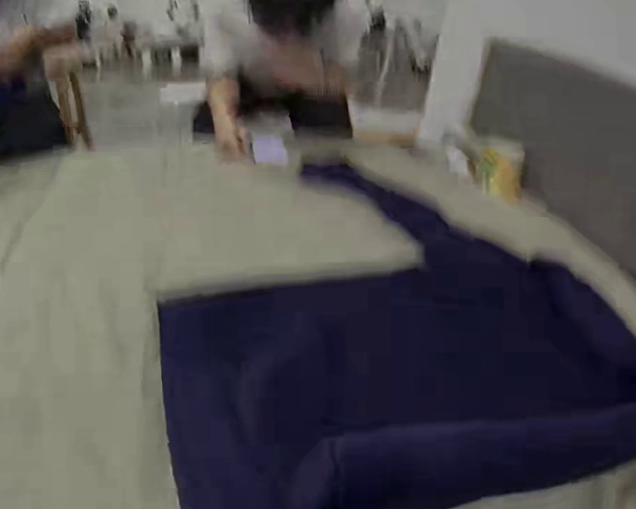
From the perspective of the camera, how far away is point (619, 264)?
0.69 metres

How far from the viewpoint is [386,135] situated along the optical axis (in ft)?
9.61

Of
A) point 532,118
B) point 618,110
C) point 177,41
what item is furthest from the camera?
point 177,41

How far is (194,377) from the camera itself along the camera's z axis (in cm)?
33.0

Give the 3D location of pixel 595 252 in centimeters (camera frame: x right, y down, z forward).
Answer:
(60.2, -3.9, 75.1)

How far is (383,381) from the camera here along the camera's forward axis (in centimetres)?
31.0

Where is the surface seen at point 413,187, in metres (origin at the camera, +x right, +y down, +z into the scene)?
(0.198, -0.145, 0.827)

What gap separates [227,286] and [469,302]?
0.29m

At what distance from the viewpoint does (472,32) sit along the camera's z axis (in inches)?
49.27

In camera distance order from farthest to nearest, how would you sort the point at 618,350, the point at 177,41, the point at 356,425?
the point at 177,41, the point at 618,350, the point at 356,425

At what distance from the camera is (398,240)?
2.000ft

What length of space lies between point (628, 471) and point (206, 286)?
52.7 cm

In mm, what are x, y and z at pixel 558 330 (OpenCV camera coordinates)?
(325, 86, 472)

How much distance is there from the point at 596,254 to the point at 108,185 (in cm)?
98.9

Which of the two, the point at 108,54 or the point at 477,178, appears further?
the point at 108,54

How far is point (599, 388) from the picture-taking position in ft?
1.29

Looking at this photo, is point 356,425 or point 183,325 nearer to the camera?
point 356,425

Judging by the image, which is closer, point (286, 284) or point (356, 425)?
point (356, 425)

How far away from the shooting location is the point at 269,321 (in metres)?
0.37

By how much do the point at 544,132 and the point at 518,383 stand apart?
782 millimetres

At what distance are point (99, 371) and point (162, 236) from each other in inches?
9.80

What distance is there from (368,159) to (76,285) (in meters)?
0.70

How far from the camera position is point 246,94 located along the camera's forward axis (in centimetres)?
117.4
